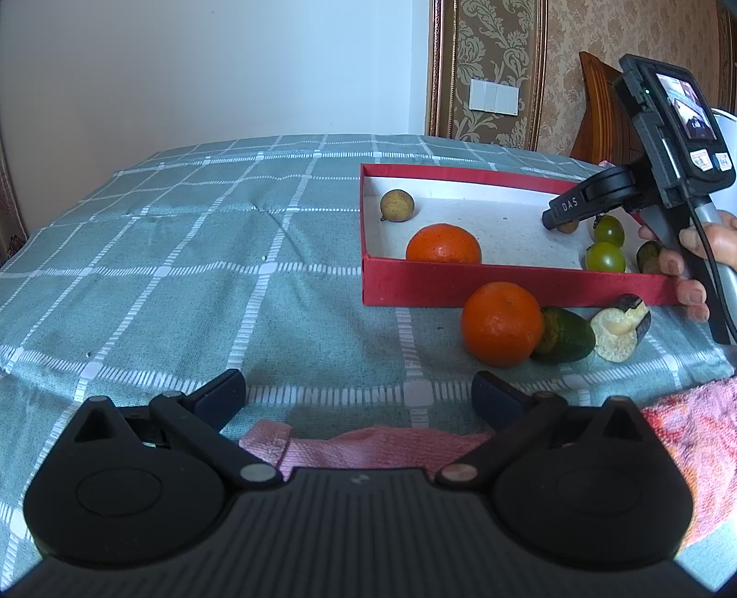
Operator: Guess how far the green fruit is from the lens.
Robot: Estimated at 154 millimetres.
Operator: How wide is the brown longan from the gripper's point of view?
Robot: 30 millimetres wide.
Operator: Which has the larger distance to the camera, the brown longan or the red box?
Robot: It's the brown longan.
Operator: Measure how far the brown longan at (396, 205) and the green fruit at (567, 335) are from each other.
Robot: About 176 millimetres, straight-line.
